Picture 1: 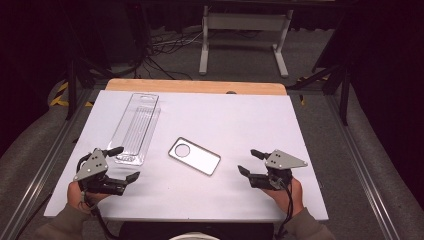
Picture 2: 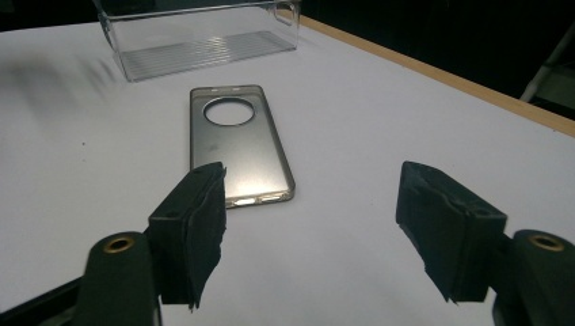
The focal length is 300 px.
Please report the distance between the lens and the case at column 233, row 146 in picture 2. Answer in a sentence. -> Measured from the camera, the case at column 233, row 146 in picture 2 is 27.2 centimetres away.
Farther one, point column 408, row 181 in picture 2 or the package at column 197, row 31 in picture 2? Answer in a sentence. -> From the camera's viewpoint, the farther of point column 408, row 181 in picture 2 and the package at column 197, row 31 in picture 2 is the package at column 197, row 31 in picture 2.
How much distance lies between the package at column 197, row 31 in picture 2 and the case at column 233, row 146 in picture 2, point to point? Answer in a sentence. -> The segment joining the package at column 197, row 31 in picture 2 and the case at column 233, row 146 in picture 2 has a length of 18.2 centimetres.
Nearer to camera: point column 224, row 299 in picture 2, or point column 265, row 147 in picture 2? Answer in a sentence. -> Looking at point column 224, row 299 in picture 2 and point column 265, row 147 in picture 2, what sits nearer the lens is point column 224, row 299 in picture 2.
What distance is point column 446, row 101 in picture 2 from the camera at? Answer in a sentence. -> The estimated depth of point column 446, row 101 in picture 2 from the camera is 36.2 centimetres.
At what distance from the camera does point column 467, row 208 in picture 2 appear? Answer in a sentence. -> The range from the camera to point column 467, row 208 in picture 2 is 6.8 centimetres.
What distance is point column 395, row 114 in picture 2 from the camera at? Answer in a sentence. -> The picture puts point column 395, row 114 in picture 2 at a depth of 33.1 centimetres.
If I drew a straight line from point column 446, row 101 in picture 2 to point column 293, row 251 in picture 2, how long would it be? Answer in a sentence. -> The straight-line distance between point column 446, row 101 in picture 2 and point column 293, row 251 in picture 2 is 29.0 centimetres.
